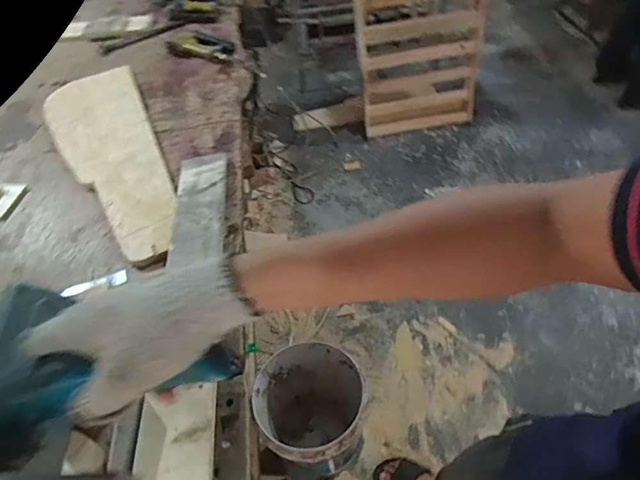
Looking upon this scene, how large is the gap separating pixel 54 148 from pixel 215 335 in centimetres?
103.4

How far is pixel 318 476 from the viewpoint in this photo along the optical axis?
1.252m

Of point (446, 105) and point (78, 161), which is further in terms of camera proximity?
point (446, 105)

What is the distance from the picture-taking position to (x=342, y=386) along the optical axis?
1339mm

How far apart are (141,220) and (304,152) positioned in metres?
1.236

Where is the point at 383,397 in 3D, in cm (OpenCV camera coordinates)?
(19.1, 47.5, 137.9)

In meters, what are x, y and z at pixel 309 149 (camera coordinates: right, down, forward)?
(-0.048, -0.412, 2.077)

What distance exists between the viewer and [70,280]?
878 millimetres

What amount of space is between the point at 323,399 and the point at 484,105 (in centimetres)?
154.6

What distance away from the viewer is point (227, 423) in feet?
2.212

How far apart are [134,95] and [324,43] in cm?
158.7

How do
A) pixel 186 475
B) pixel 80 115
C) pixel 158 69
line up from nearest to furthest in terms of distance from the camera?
pixel 186 475 < pixel 80 115 < pixel 158 69

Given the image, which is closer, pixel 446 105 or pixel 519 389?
pixel 519 389

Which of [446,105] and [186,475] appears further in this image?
[446,105]

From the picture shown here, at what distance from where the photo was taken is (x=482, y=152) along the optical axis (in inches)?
76.99

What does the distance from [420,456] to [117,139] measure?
115.5 cm

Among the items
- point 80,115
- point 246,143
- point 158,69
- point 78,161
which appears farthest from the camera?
point 246,143

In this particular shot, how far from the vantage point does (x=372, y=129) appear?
2.098 meters

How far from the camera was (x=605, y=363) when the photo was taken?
53.41 inches

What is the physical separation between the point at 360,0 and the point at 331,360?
4.705 ft

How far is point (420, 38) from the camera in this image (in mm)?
1925

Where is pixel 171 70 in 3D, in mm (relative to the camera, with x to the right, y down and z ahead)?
(-426, -489, 1312)

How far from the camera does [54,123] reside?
116.2 cm
